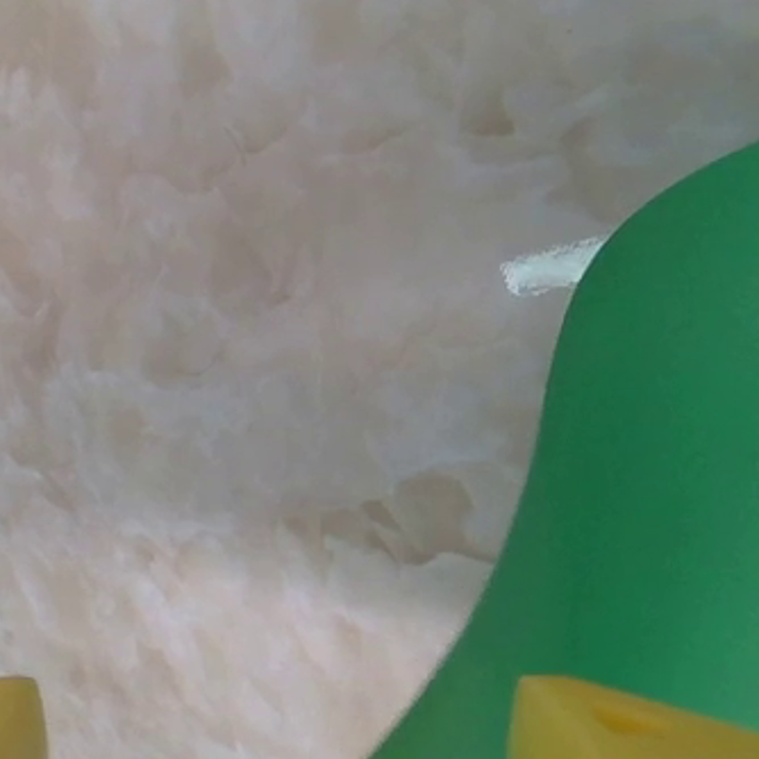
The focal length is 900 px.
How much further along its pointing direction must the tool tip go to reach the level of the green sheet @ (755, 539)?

7.4 centimeters

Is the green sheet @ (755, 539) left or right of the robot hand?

Right

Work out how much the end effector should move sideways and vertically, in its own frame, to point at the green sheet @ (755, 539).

Right by 9.4 centimeters, then down by 3.2 centimeters

